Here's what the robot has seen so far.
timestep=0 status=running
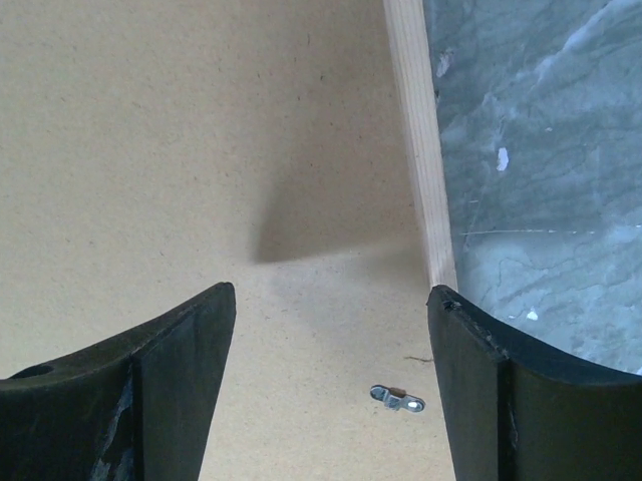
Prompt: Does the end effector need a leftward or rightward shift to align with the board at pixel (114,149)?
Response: Left.

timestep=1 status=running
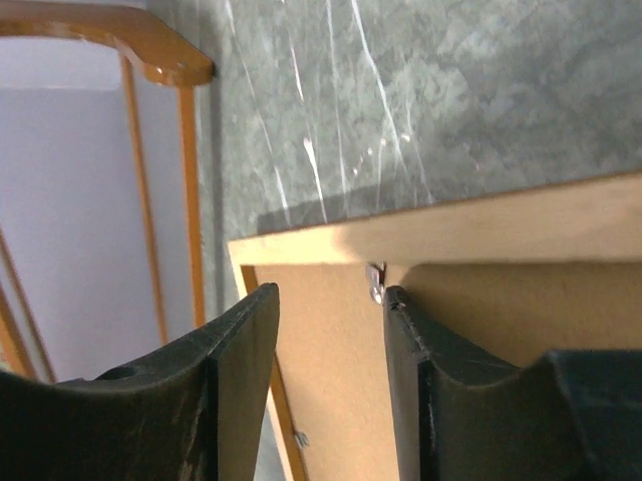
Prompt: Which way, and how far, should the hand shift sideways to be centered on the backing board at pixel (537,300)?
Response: Right: 54 mm.

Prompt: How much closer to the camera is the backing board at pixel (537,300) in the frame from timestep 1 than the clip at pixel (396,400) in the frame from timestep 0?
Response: 96 mm.

